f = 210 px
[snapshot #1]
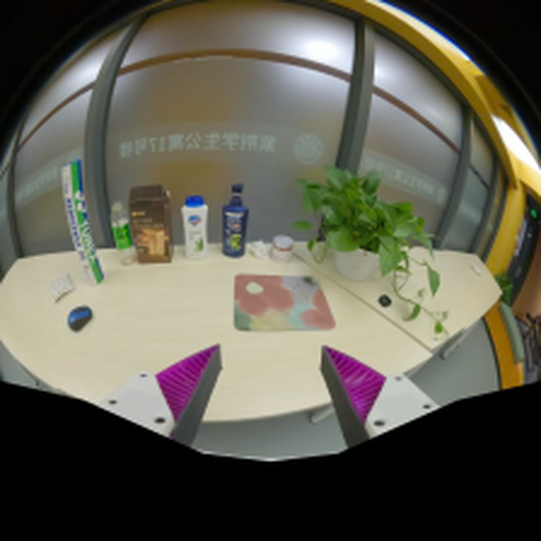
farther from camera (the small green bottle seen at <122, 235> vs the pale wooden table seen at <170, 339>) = the small green bottle
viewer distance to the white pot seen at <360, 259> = 62 cm
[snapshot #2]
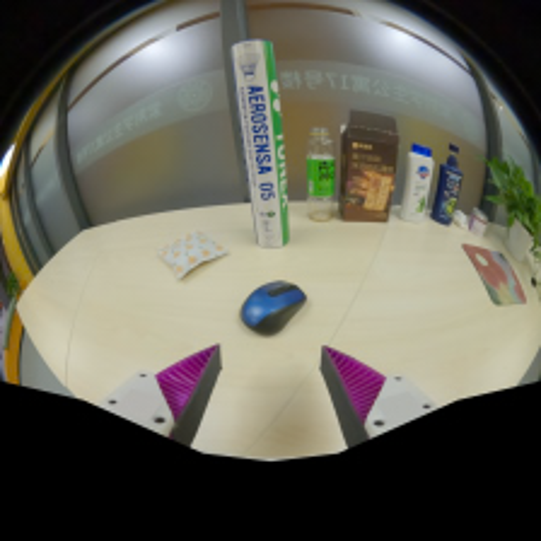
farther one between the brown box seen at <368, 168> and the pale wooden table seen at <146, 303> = the brown box
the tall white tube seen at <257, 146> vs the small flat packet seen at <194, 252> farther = the small flat packet
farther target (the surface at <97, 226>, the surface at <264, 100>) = the surface at <97, 226>
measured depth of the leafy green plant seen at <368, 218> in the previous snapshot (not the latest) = 47 cm
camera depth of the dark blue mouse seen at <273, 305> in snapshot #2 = 25 cm
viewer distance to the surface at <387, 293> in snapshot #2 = 29 cm
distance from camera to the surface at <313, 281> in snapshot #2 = 32 cm
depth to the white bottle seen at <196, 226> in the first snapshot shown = 60 cm
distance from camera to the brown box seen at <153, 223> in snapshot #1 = 54 cm
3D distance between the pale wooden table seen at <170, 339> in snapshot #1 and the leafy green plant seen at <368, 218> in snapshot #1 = 54 cm
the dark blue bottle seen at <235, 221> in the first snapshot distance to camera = 62 cm
